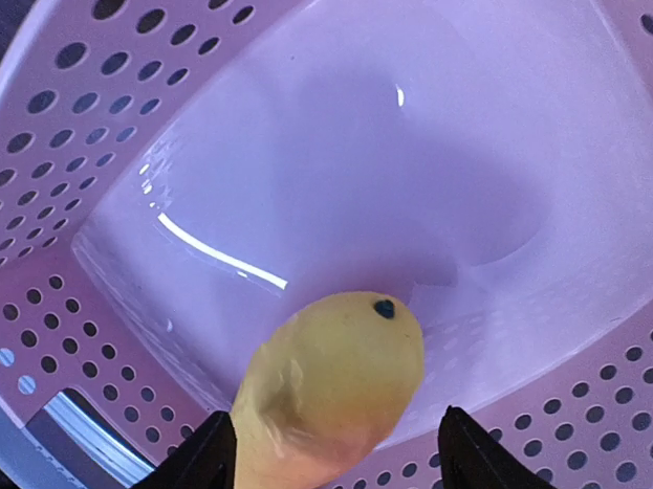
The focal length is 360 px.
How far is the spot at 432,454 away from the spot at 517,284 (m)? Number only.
0.092
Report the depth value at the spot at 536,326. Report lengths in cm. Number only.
13.3
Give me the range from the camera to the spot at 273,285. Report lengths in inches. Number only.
5.7
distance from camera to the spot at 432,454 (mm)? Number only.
147
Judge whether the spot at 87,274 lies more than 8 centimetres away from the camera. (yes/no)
yes
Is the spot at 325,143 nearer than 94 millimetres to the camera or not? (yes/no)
no
